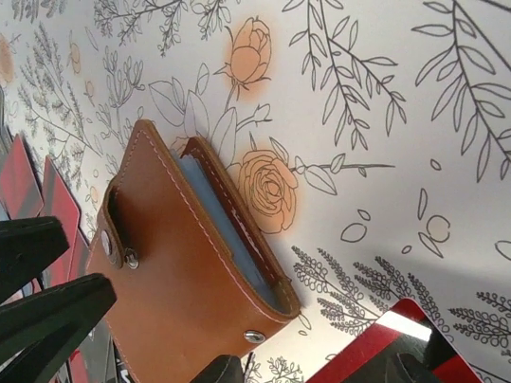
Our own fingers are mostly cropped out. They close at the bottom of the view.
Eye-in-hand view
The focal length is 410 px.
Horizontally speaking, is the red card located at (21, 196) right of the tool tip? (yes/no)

No.

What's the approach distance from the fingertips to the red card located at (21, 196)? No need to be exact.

20 cm.

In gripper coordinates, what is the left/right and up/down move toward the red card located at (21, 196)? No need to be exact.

Left: 22 cm; down: 3 cm.

